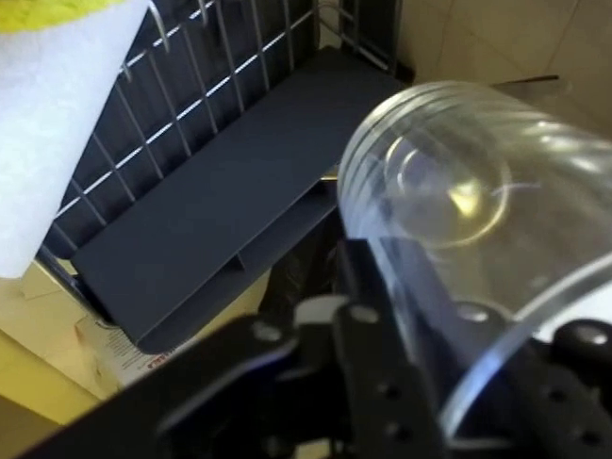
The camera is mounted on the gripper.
1. Who's closer to the camera, the spot at (72, 432) or the spot at (273, 434)?
The spot at (72, 432)
2. Which has the lower depth value, the spot at (59, 94) or the dishrack located at (180, 121)? Write "skip" for anything that's not in the picture.
The spot at (59, 94)
